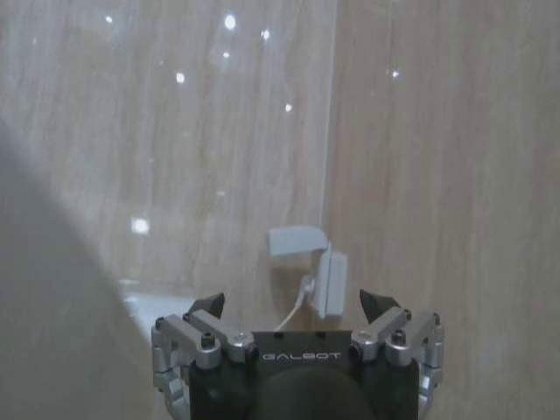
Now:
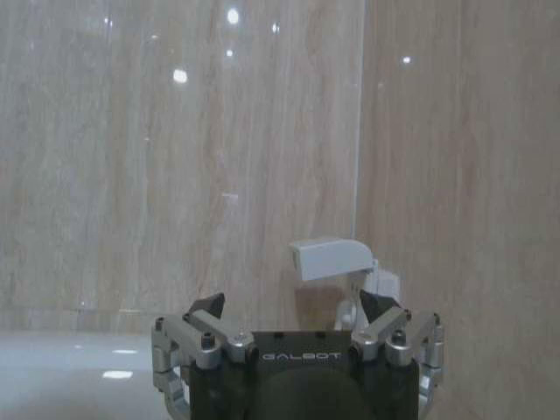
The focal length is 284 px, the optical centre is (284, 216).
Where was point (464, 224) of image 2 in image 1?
[393, 215]
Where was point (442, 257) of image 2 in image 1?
[379, 241]
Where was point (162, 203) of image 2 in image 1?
[163, 195]
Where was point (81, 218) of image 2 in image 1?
[98, 204]
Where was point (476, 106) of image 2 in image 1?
[402, 126]
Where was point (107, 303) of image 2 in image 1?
[117, 273]
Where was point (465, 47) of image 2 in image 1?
[397, 81]
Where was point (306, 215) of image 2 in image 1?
[281, 208]
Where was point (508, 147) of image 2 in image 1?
[418, 158]
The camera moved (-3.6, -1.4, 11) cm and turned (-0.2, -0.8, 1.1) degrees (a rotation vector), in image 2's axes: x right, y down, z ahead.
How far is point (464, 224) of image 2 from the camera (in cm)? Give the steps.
In image 1: (393, 215)
Lens distortion: small
Corrected for the turn = (393, 215) rotated by (0.2, 0.8, -1.1) degrees = (398, 212)
Disparity in x = 398 - 464 = -66 px
Pixels from centre = 398 - 284 = 114 px
Depth = (focal length * move right - pixels from centre * move ahead) / disparity = (284 * (-3.6) - 114 * 11) / (-66) = (-1022.4 - 1254) / (-66) = -2276.4 / (-66) = 34.5 cm
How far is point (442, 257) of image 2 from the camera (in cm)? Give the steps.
In image 1: (379, 241)
Lens distortion: small, but non-square pixels can throw off triangulation
Depth by eye ≈ 36.2 cm
